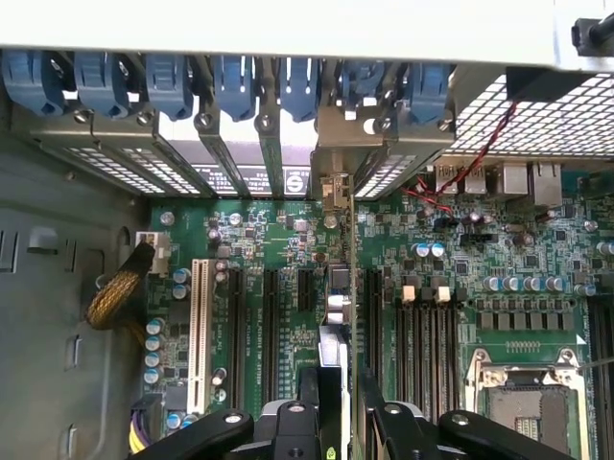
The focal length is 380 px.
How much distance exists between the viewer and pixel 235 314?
226 millimetres

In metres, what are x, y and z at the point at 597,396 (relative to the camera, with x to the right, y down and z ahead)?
(0.181, 0.101, 0.232)

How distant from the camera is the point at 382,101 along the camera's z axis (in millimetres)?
128

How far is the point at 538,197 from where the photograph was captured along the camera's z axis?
214 mm

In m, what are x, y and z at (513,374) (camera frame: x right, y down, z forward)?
(0.127, 0.086, 0.229)

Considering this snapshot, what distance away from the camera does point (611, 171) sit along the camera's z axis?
225 mm

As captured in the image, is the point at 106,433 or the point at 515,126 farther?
the point at 106,433

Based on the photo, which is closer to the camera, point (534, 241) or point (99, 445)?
point (99, 445)

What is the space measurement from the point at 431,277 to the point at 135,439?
18.6 cm

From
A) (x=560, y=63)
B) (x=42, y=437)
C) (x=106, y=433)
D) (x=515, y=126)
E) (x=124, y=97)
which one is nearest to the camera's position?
(x=560, y=63)

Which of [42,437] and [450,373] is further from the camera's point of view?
[450,373]

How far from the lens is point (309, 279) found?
0.754 ft

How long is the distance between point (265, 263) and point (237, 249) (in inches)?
0.74

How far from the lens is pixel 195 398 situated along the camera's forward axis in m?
0.21

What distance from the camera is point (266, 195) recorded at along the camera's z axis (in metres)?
0.23

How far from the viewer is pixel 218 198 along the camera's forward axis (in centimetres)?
23.5

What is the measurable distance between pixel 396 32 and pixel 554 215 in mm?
213

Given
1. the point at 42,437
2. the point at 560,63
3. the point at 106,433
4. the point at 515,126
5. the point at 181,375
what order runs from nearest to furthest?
the point at 560,63 < the point at 42,437 < the point at 515,126 < the point at 106,433 < the point at 181,375

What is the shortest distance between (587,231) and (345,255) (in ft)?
0.52

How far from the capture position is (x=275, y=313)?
0.23 m

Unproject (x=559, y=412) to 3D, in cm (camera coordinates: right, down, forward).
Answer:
(15.5, 10.9, 22.9)

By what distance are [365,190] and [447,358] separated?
0.380ft

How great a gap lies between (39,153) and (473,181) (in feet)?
0.71
